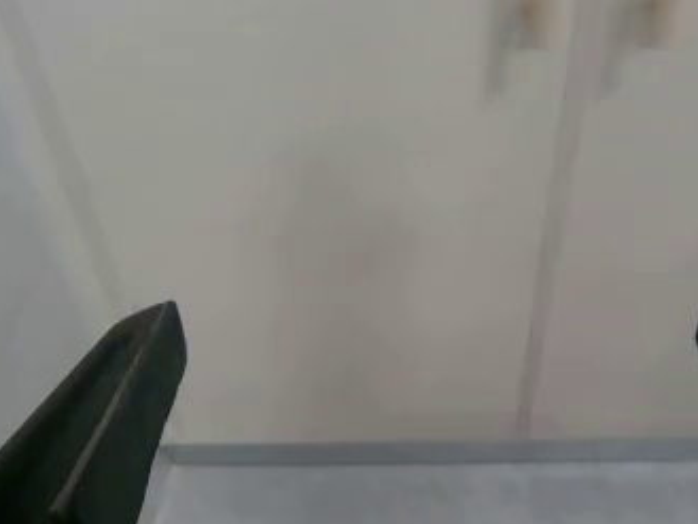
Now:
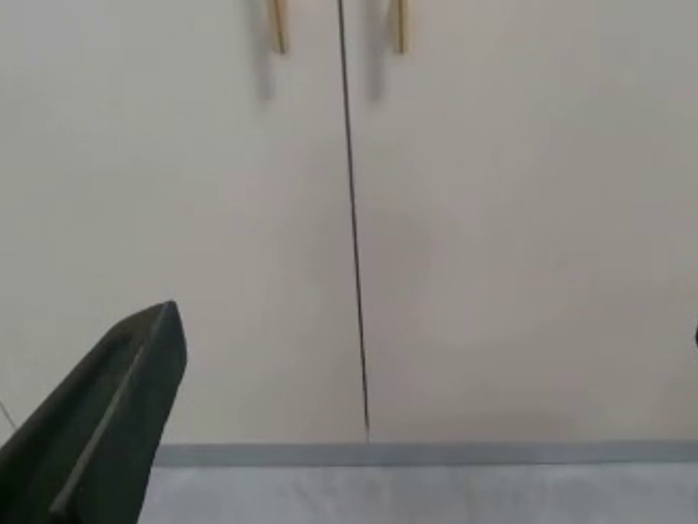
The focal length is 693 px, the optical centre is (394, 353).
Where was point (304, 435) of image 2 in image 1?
[453, 434]
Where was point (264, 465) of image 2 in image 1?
[395, 465]
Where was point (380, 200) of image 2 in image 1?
[582, 201]
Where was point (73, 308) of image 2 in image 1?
[255, 309]
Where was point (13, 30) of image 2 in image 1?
[263, 32]
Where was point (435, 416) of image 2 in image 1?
[585, 414]
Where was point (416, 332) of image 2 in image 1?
[586, 330]
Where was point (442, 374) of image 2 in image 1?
[600, 372]
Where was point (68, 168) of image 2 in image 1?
[285, 169]
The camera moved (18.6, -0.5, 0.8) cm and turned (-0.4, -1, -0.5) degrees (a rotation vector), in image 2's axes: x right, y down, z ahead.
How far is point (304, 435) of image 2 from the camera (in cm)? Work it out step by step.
In image 1: (453, 434)
Lens distortion: small
Corrected for the turn = (453, 434) rotated by (0.4, 1, 0.5) degrees = (464, 430)
Shift in x = 464 - 304 = 160 px
Pixels from centre = 464 - 394 = 70 px
Depth = (focal length * move right - pixels from centre * move ahead) / shift = (693 * 18.6 - 70 * 0.8) / 160 = (12889.8 - 56) / 160 = 12833.8 / 160 = 80.2 cm
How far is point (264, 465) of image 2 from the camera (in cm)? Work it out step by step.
In image 1: (395, 465)
Lens distortion: small
Corrected for the turn = (395, 465) rotated by (0.4, 1, 0.5) degrees = (406, 460)
Shift in x = 406 - 264 = 142 px
Pixels from centre = 406 - 394 = 12 px
Depth = (focal length * move right - pixels from centre * move ahead) / shift = (693 * 18.6 - 12 * 0.8) / 142 = (12889.8 - 9.6) / 142 = 12880.2 / 142 = 90.7 cm
